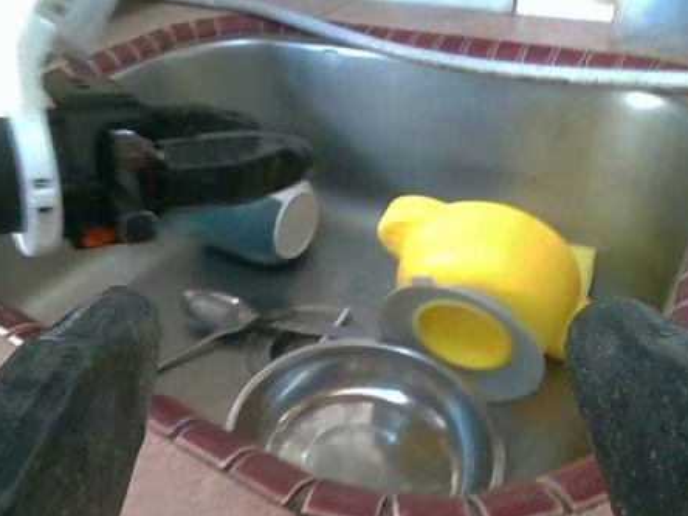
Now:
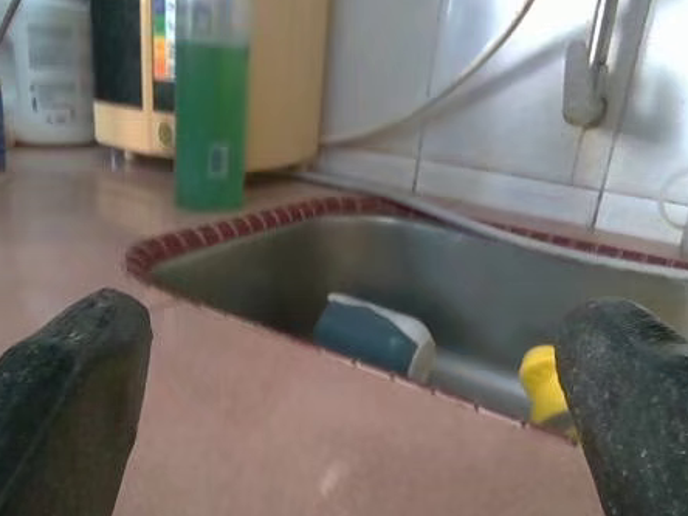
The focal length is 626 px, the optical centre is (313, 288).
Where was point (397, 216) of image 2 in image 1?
[264, 34]
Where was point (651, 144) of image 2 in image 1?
out of view
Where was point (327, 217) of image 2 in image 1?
[178, 49]
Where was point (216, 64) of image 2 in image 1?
out of view
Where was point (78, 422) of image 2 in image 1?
on the gripper
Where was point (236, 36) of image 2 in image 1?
out of view
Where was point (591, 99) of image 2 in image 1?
out of view
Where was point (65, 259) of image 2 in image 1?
out of view
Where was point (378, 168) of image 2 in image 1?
out of view
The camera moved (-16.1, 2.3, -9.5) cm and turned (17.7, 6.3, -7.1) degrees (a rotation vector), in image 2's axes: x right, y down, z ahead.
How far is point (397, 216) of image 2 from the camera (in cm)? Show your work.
Same point in image 1: (264, 34)
Lens distortion: small
Without the rotation = (264, 34) rotated by (-17.7, -6.3, 7.1) degrees = (218, 230)
Parallax in x = 218 - 397 = -179 px
Pixels from centre = 218 - 313 = -95 px
Depth = (focal length · move right - pixels from centre · move ahead) / parallax = (626 · (-16.1) - (-95) · (-9.5)) / (-179) = (-10078.6 - 902.5) / (-179) = -10981.1 / (-179) = 61.3 cm
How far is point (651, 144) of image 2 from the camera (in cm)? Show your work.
Same point in image 1: out of view, so can't triangulate
Depth by eye ≈ 55.9 cm
